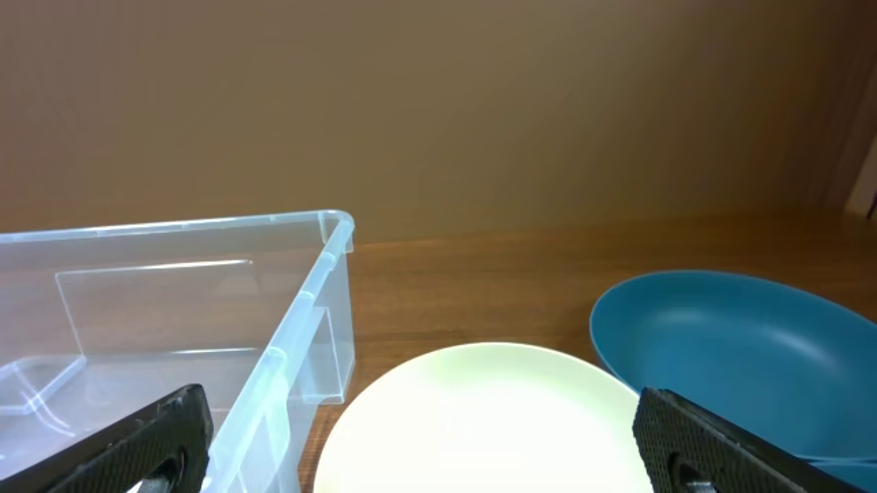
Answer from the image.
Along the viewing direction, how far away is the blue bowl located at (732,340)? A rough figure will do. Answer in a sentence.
The depth at the blue bowl located at (732,340) is 38cm.
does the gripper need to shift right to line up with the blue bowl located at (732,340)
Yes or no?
Yes.
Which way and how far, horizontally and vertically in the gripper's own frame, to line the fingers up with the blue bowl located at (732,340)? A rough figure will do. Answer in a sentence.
The alignment correction needed for the blue bowl located at (732,340) in the gripper frame is 26cm right and 16cm down.
